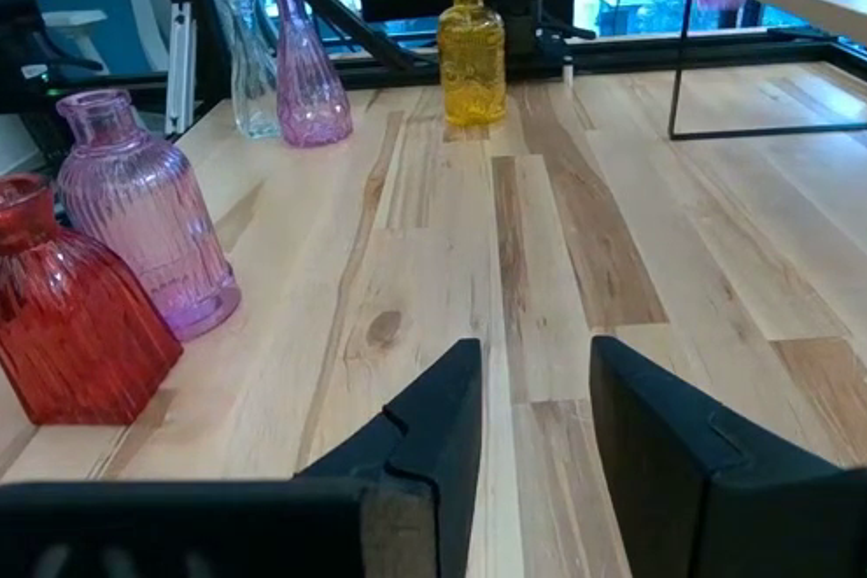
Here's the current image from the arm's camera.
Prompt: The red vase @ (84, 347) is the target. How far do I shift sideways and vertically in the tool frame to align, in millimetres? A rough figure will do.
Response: 187 millimeters left, then 66 millimeters down

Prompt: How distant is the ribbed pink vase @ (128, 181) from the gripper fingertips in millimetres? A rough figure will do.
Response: 249 millimeters

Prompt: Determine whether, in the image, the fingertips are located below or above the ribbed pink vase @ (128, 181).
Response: below

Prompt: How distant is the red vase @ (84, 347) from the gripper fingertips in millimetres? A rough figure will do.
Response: 234 millimeters

